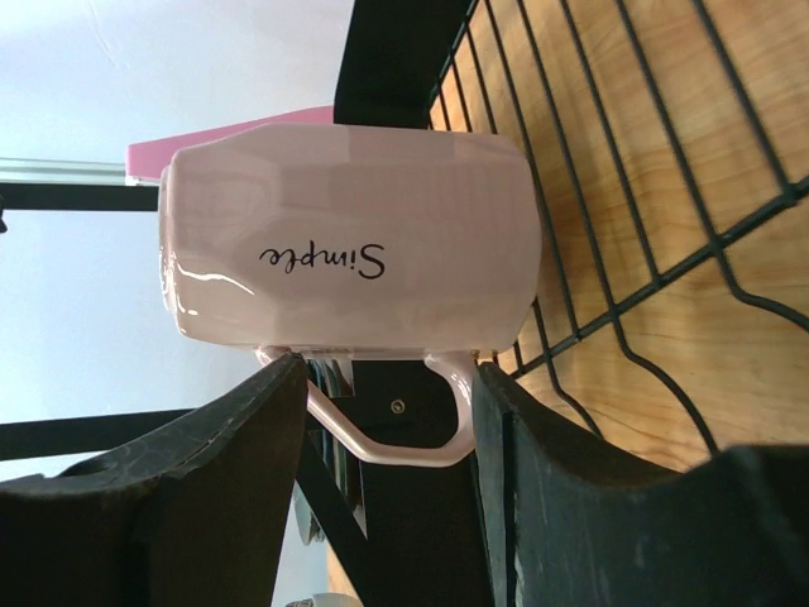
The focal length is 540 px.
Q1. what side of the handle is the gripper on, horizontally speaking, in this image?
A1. Left.

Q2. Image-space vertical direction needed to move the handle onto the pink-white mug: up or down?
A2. Up.

